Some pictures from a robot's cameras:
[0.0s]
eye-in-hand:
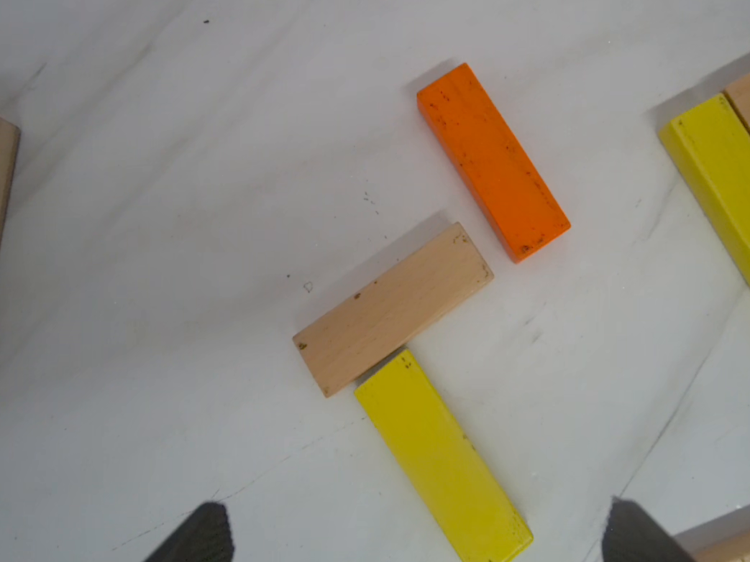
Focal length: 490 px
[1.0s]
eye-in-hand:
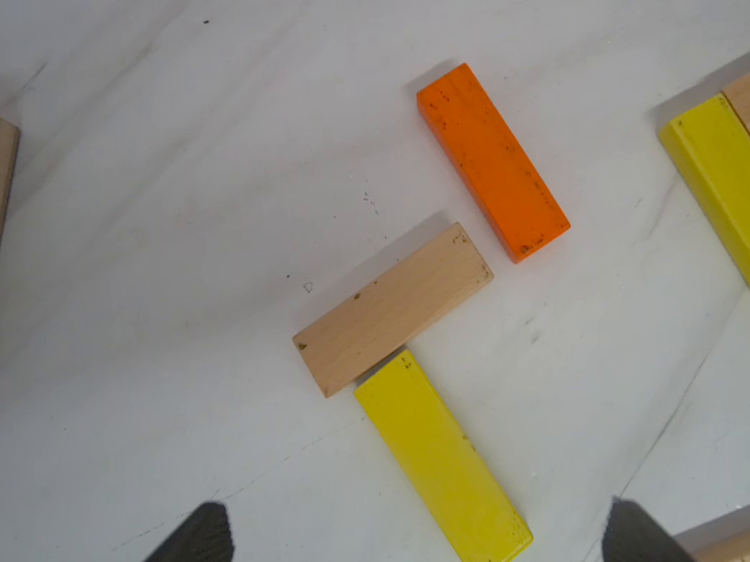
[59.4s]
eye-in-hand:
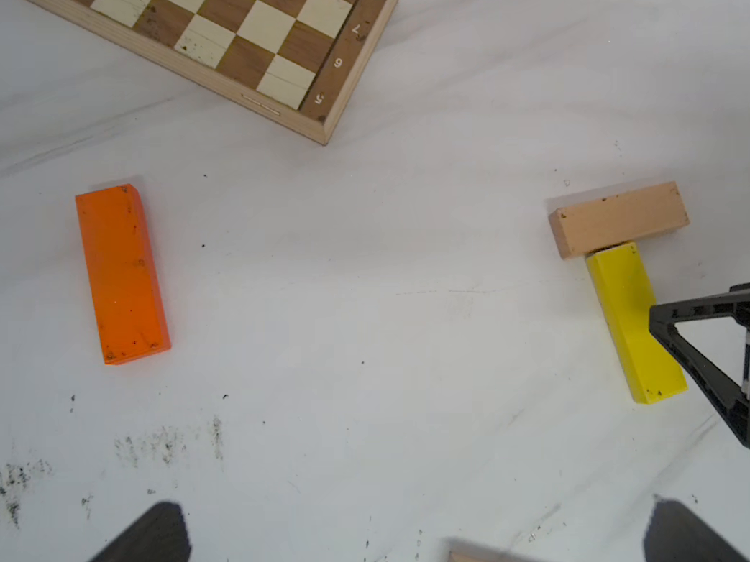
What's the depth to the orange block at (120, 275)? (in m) 0.259 meters.
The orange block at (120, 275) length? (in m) 0.090 meters.
